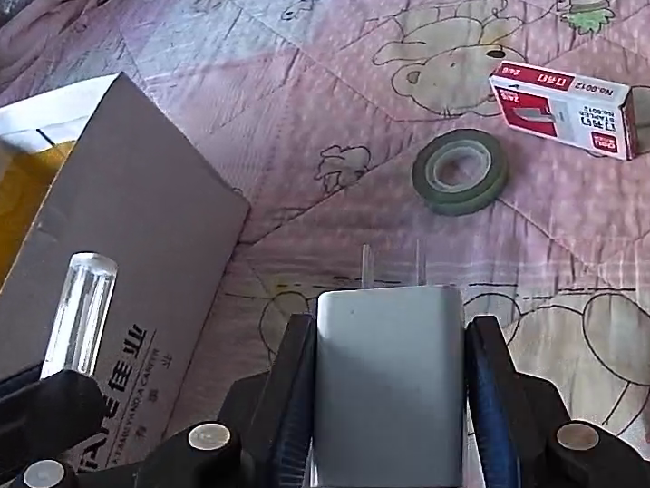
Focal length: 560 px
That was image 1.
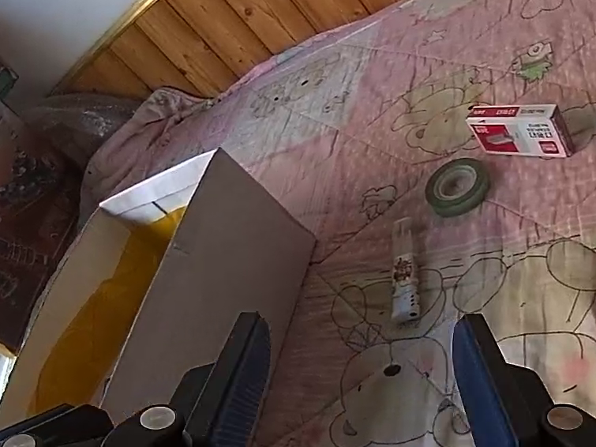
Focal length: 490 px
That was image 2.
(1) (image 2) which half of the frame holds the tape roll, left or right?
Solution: right
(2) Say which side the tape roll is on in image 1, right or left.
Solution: right
